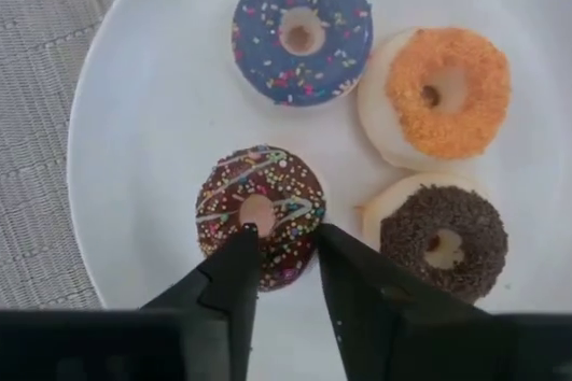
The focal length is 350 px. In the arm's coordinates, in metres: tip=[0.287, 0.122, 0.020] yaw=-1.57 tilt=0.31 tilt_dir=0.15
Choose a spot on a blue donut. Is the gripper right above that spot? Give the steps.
Blue donut: pixel (302, 38)
Spot straight below the gripper: (292, 246)
Offset right in the picture ≈ 0.003 m
Offset up in the picture ≈ 0.067 m
Picture right, in the arm's axes = (cos(yaw), sin(yaw)) = (cos(-1.57), sin(-1.57)) = (0.001, -1.000)
Picture up, in the arm's axes = (-sin(yaw), cos(yaw)) = (1.000, 0.001)
Move = offset right · picture right + offset up · picture up = 0.003 · (0.001, -1.000) + 0.067 · (1.000, 0.001) = (0.067, -0.003) m
New position = tip + move = (0.287, 0.122) + (0.067, -0.003) = (0.354, 0.119) m
Length of the move = √(0.067² + (-0.003)²) = 0.067 m
Lined up (within 0.02 m)? 0.067 ≥ 0.02, so no
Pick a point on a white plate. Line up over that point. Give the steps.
White plate: pixel (131, 155)
Spot straight below the gripper: (292, 246)
Offset right in the picture ≈ -0.058 m
Offset up in the picture ≈ 0.029 m
Picture right, in the arm's axes = (cos(yaw), sin(yaw)) = (cos(-1.57), sin(-1.57)) = (0.001, -1.000)
Picture up, in the arm's axes = (-sin(yaw), cos(yaw)) = (1.000, 0.001)
Move = offset right · picture right + offset up · picture up = -0.058 · (0.001, -1.000) + 0.029 · (1.000, 0.001) = (0.029, 0.058) m
New position = tip + move = (0.287, 0.122) + (0.029, 0.058) = (0.316, 0.180) m
Length of the move = √(0.029² + 0.058²) = 0.065 m
Lined up before moving (within 0.02 m)? 0.065 ≥ 0.02, so no
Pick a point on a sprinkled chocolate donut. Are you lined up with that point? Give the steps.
Sprinkled chocolate donut: pixel (260, 213)
Spot straight below the gripper: (292, 246)
Offset right in the picture ≈ -0.010 m
Offset up in the picture ≈ 0.011 m
Picture right, in the arm's axes = (cos(yaw), sin(yaw)) = (cos(-1.57), sin(-1.57)) = (0.001, -1.000)
Picture up, in the arm's axes = (-sin(yaw), cos(yaw)) = (1.000, 0.001)
Move = offset right · picture right + offset up · picture up = -0.010 · (0.001, -1.000) + 0.011 · (1.000, 0.001) = (0.011, 0.010) m
New position = tip + move = (0.287, 0.122) + (0.011, 0.010) = (0.298, 0.132) m
Length of the move = √(0.011² + 0.010²) = 0.015 m
Lined up (within 0.02 m)? 0.015 < 0.02, so yes
